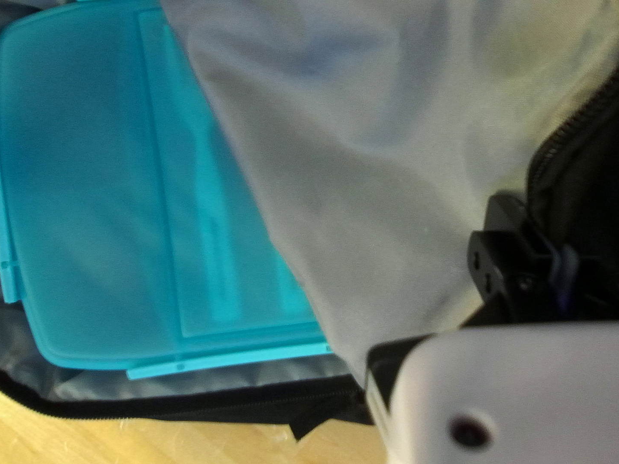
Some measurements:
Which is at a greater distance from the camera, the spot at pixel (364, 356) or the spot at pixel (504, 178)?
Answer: the spot at pixel (364, 356)
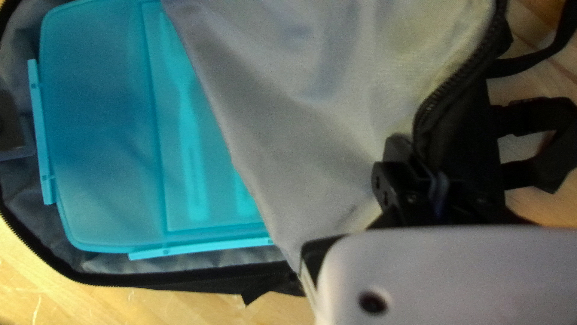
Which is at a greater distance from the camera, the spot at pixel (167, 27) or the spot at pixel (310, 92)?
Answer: the spot at pixel (167, 27)
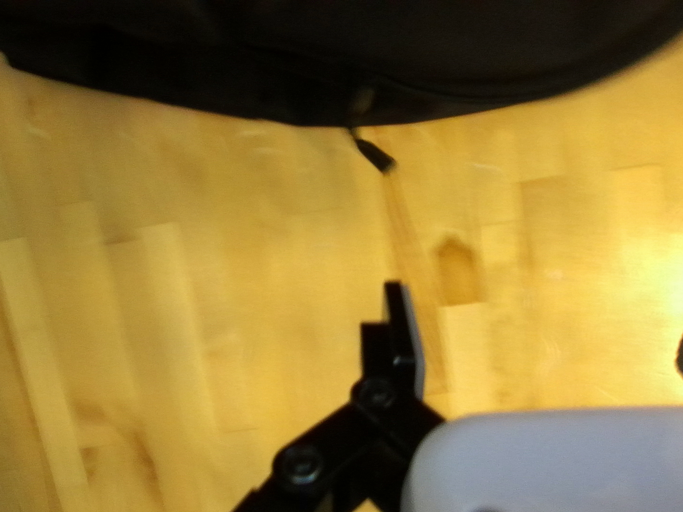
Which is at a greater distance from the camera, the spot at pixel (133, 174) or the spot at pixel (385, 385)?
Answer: the spot at pixel (133, 174)
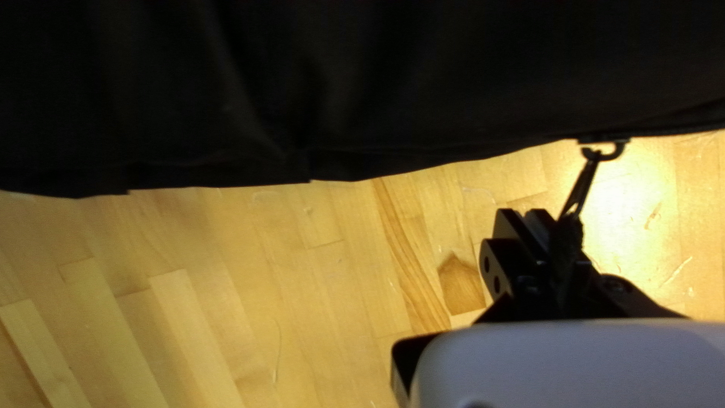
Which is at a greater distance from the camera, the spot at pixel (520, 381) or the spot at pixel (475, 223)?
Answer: the spot at pixel (475, 223)
